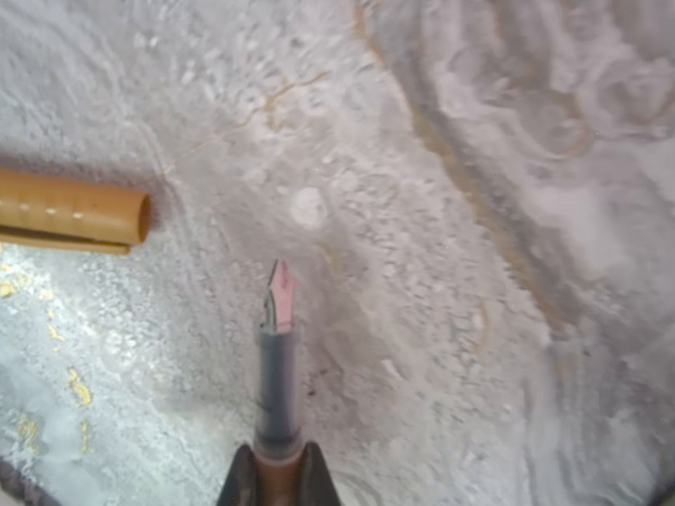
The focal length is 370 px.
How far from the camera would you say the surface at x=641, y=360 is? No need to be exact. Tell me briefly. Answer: Around 14 cm.
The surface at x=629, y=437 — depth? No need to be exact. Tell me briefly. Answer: Roughly 14 cm from the viewpoint.
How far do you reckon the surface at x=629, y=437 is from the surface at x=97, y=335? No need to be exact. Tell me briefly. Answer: It comes to 17 cm.
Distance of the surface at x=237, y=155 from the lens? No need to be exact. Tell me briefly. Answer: Around 10 cm.
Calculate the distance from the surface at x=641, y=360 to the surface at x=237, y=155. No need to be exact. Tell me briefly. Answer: It comes to 14 cm.
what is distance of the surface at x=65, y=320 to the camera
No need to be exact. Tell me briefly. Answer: Estimated at 9 cm.
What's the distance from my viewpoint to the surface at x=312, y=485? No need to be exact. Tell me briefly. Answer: 8 cm.
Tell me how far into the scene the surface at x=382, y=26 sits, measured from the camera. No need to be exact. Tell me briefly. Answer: It's 10 cm away.
